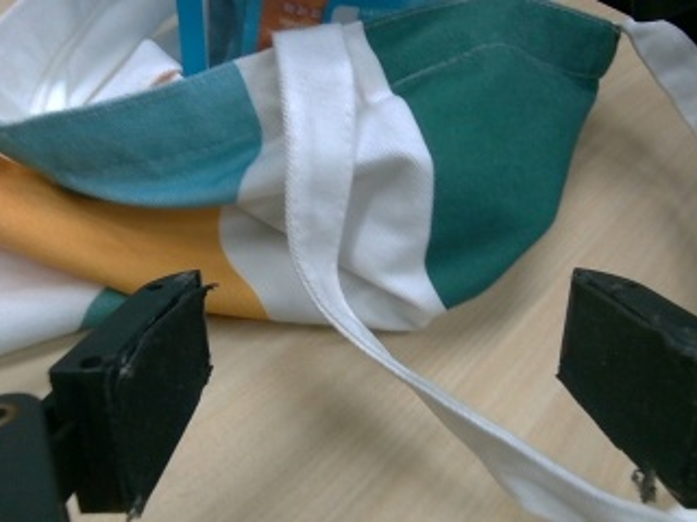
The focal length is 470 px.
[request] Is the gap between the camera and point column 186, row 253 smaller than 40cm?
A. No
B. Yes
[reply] B.
